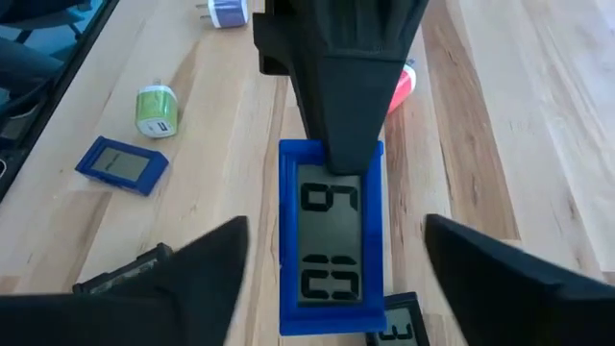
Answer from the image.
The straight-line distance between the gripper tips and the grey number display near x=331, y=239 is 0.016m.
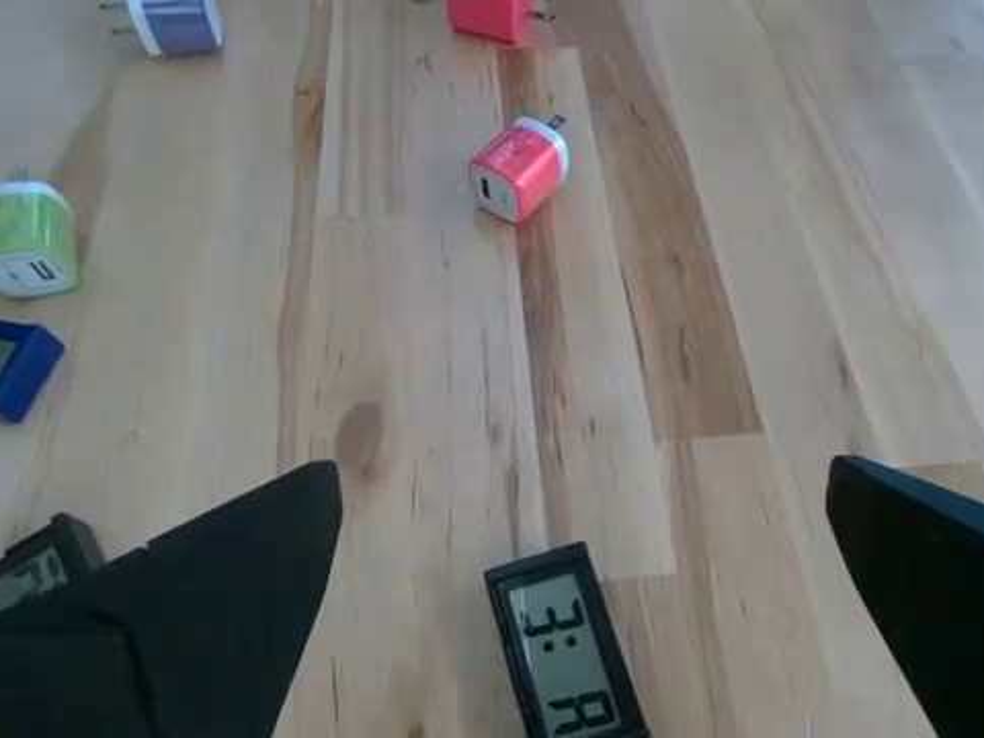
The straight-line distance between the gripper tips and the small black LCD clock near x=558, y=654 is 0.118m.
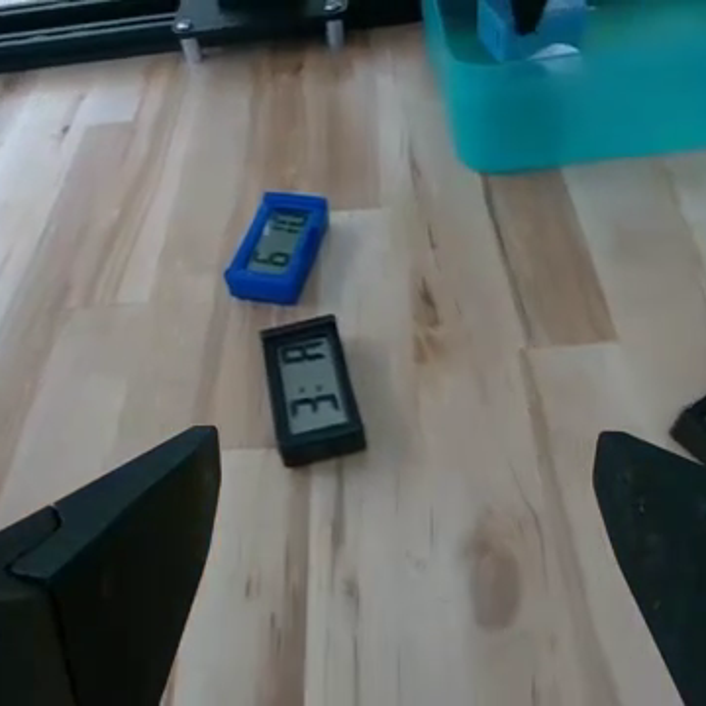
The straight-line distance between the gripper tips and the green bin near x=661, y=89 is 0.286m.
